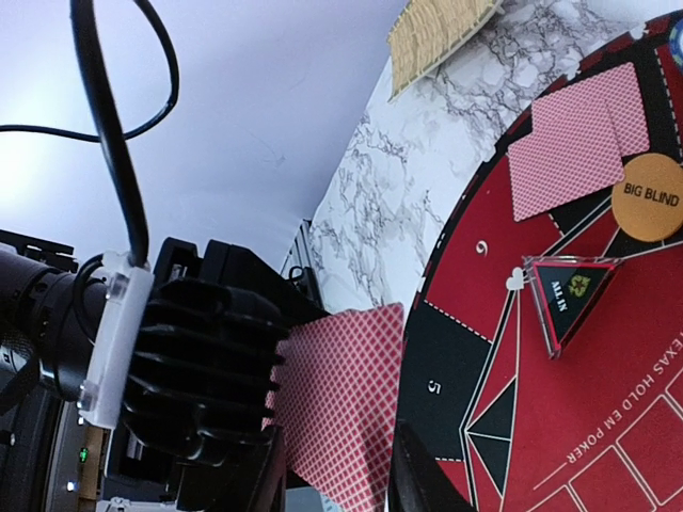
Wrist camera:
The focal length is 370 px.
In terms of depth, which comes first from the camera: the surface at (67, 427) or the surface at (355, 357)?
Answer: surface at (355, 357)
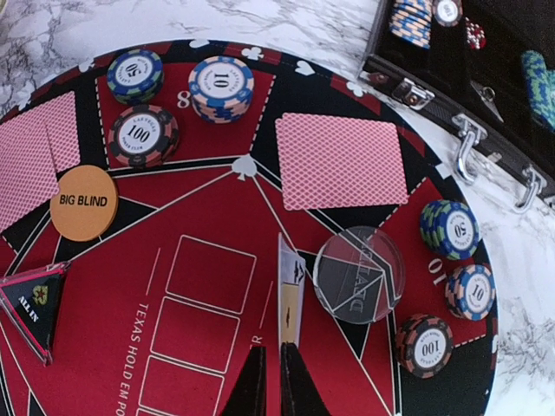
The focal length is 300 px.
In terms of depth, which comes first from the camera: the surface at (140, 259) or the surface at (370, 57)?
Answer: surface at (140, 259)
